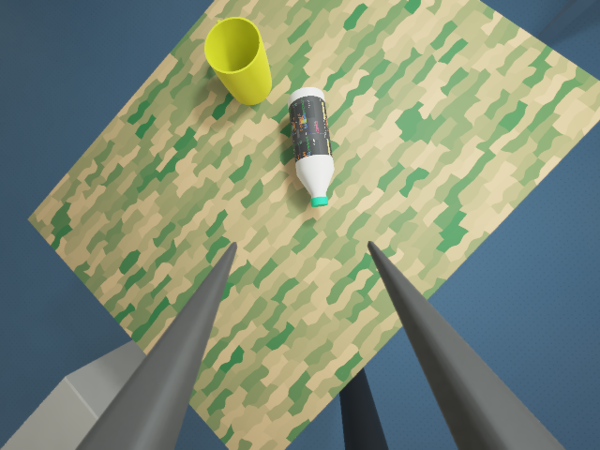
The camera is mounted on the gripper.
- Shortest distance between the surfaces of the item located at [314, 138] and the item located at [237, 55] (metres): 0.058
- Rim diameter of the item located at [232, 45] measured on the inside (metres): 0.089
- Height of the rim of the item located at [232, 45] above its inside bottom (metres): 0.088
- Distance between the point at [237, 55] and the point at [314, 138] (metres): 0.240
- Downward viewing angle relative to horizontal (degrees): 83
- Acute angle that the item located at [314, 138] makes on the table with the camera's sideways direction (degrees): 83
